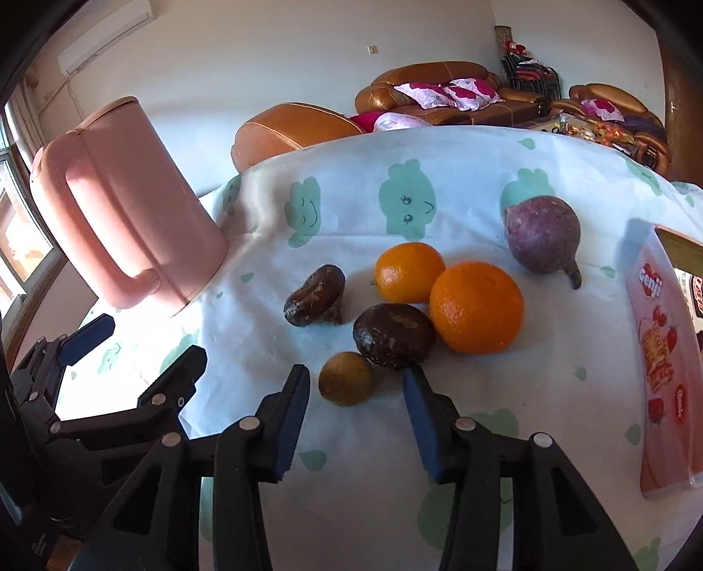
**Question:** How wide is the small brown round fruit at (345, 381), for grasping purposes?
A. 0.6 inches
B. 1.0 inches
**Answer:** B

